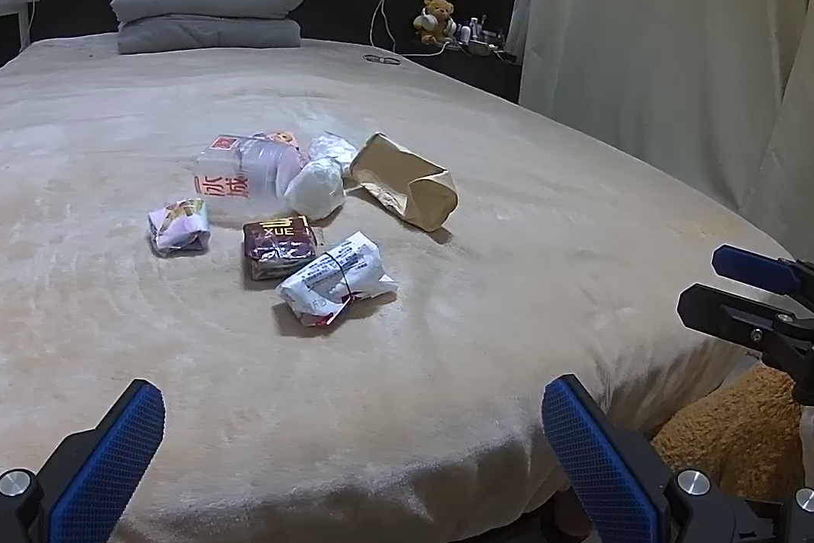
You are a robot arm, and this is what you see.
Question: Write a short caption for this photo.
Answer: Litter scattered on a cream bedspread

Question: How much length does the brown paper bag at (407, 191) have?
Answer: 0.102 metres

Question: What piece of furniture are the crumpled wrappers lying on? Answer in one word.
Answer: Bed

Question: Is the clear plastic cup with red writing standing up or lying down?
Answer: The cup is lying on its side.

